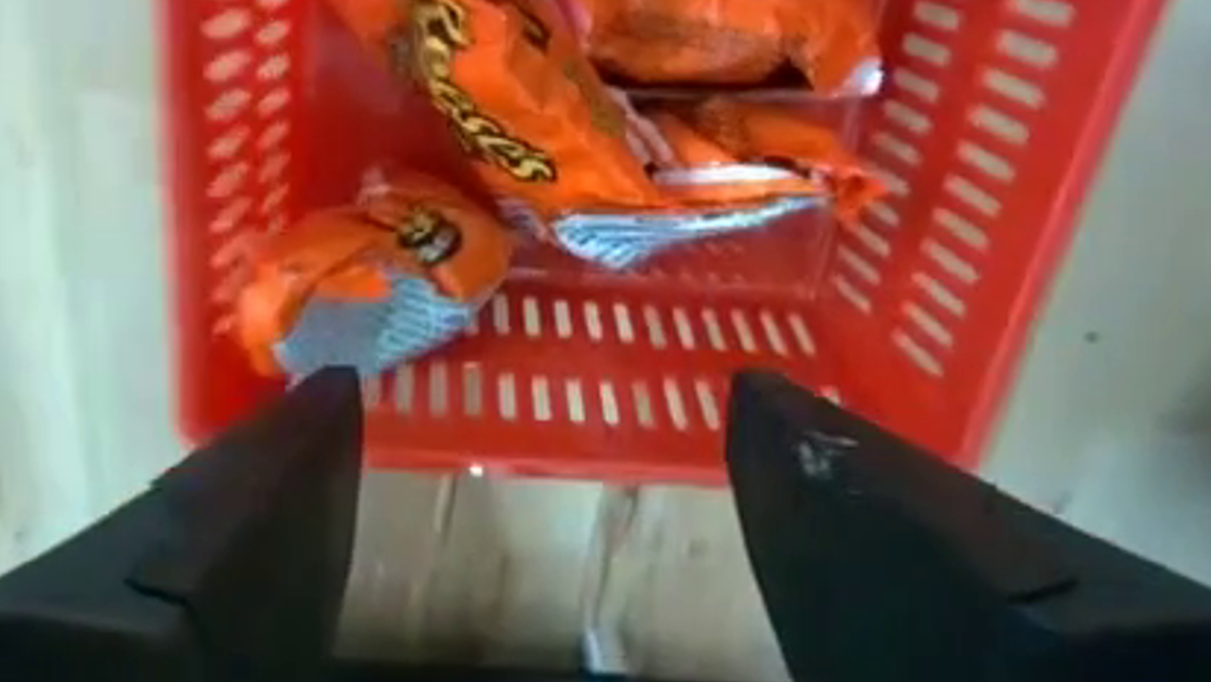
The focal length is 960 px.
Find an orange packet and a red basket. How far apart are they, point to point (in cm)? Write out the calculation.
Orange packet: at (374, 277), depth ≈ 17.6 cm
Red basket: at (583, 389), depth ≈ 19.5 cm
Offset across the image ≈ 4.7 cm
Depth offset = 19.5 - 17.6 = 1.9 cm
Total distance = √(offset across the image² + depth offset²) = √(4.7² + 1.9²) = 5.1 cm
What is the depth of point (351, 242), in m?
0.18
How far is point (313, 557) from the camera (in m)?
0.08
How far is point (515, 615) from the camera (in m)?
0.28
